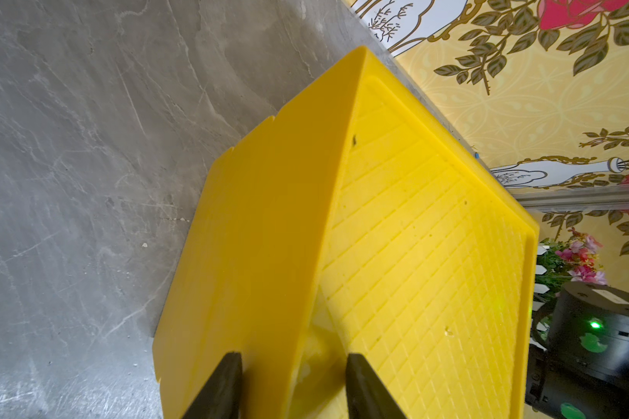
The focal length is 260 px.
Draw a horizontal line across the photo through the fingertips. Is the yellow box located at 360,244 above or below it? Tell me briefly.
In the photo, the yellow box located at 360,244 is above the fingertips.

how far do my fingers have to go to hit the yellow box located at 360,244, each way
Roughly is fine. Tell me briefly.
Go 3 cm to the right, 3 cm up and 3 cm forward.

